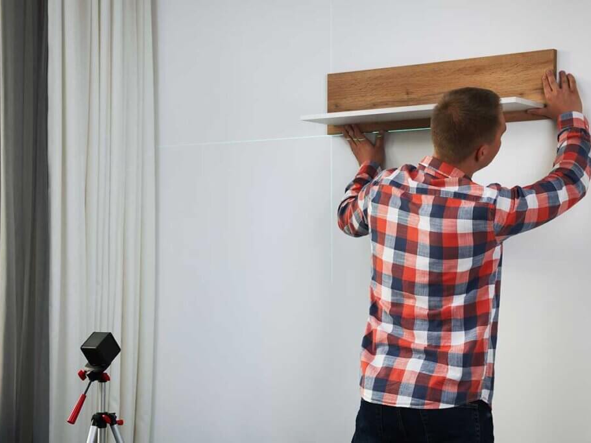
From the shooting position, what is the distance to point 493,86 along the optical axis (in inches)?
92.2

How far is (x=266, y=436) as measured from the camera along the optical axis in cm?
289

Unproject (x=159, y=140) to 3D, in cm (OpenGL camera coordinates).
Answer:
(-57, 34, -317)

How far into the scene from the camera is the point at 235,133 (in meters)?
2.96

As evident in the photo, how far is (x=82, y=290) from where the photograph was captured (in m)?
2.93

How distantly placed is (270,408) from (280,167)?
0.93m

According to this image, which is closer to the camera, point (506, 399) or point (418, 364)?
point (418, 364)

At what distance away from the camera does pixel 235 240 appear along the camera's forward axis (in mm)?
2969

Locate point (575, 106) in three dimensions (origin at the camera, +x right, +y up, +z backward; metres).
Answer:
(0.81, 0.33, -2.17)

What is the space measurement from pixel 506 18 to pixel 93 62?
159 cm

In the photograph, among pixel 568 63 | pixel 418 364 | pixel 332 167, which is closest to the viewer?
pixel 418 364

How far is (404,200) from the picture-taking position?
1.92 m

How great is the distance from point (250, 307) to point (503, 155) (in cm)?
115

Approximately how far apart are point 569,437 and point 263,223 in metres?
1.31

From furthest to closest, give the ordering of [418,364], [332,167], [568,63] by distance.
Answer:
[332,167] > [568,63] > [418,364]

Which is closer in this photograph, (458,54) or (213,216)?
(458,54)

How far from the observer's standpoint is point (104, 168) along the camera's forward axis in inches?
119

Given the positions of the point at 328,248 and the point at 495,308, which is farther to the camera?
the point at 328,248

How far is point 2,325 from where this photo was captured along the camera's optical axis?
106 inches

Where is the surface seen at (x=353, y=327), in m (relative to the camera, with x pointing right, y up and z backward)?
(0.21, -0.38, -2.67)

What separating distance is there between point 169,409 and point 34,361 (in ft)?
1.99

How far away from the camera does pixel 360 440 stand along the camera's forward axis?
1989mm

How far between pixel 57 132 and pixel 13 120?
0.16 meters
